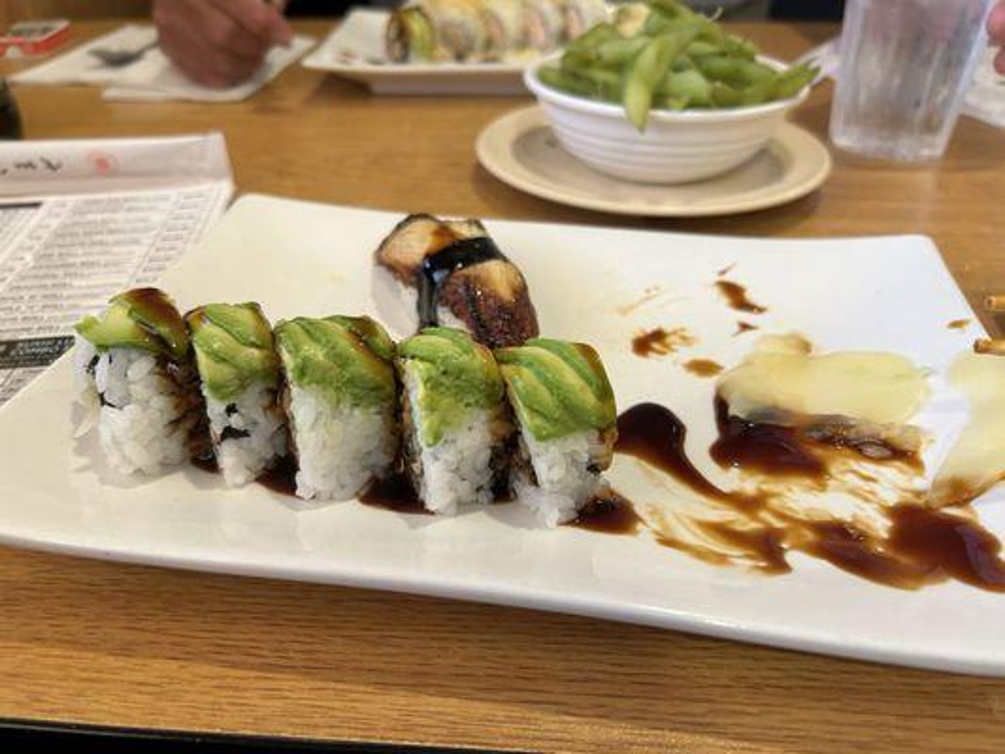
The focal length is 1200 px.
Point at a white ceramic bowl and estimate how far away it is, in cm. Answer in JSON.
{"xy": [660, 136], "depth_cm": 54.9}
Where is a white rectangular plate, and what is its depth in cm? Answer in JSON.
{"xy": [404, 76], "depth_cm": 73.3}
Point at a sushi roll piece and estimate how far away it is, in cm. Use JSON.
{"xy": [453, 419], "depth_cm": 38.4}
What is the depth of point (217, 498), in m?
0.390
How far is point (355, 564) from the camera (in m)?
0.360
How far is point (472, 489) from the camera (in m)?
0.392
